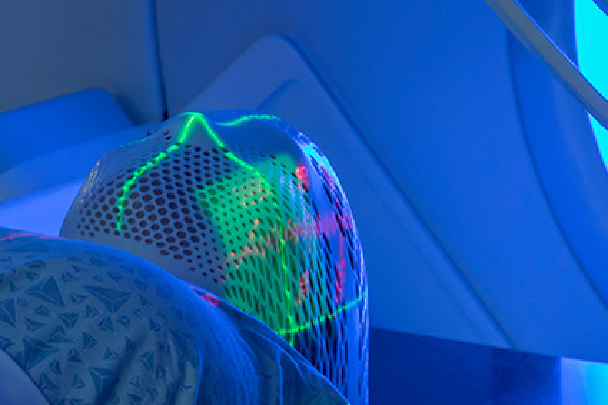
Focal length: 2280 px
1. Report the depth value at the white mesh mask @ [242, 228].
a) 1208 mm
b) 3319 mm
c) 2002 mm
c) 2002 mm
